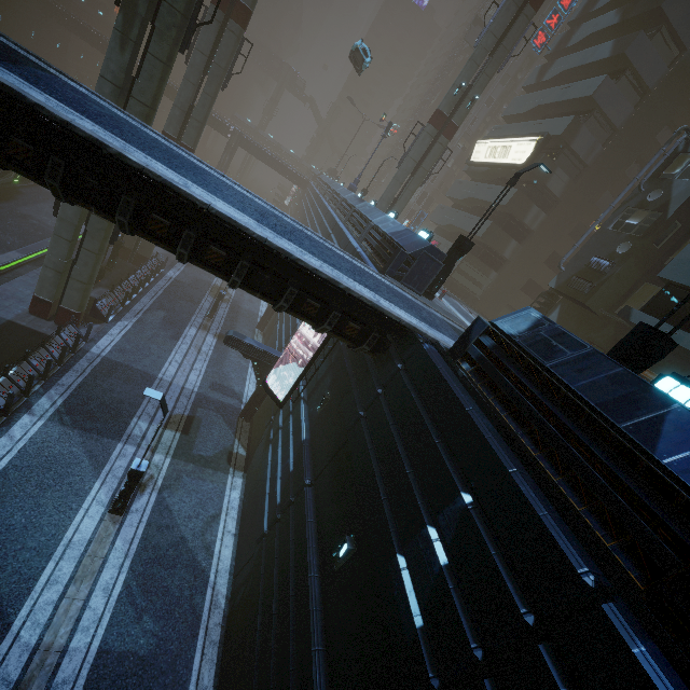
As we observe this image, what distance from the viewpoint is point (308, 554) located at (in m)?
9.20

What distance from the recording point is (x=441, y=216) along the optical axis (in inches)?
1474

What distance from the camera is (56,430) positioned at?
14.0 metres

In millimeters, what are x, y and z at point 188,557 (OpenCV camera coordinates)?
(-5918, 8033, 13016)

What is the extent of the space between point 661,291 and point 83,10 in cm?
8124

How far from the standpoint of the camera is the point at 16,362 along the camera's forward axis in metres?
15.3

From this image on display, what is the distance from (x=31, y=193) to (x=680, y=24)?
51629 millimetres

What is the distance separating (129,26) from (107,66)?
1.72m

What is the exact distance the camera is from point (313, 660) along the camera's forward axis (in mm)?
7289

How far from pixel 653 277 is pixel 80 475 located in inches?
1065

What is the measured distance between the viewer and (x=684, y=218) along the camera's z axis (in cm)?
1642

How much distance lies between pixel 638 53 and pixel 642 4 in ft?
13.2

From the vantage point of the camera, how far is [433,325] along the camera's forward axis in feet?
35.9

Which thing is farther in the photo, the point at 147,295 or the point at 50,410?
the point at 147,295

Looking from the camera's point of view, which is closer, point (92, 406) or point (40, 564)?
point (40, 564)

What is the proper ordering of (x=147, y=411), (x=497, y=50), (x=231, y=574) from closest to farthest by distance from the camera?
(x=231, y=574) → (x=147, y=411) → (x=497, y=50)

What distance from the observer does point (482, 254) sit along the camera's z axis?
30859mm

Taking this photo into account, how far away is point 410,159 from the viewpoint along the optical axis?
26.6 meters

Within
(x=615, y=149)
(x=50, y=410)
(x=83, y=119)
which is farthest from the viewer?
(x=615, y=149)

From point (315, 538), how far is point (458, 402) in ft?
19.4

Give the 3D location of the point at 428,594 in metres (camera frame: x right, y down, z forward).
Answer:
(1.37, 4.09, 5.66)

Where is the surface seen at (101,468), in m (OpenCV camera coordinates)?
(-9.74, 4.95, 13.82)
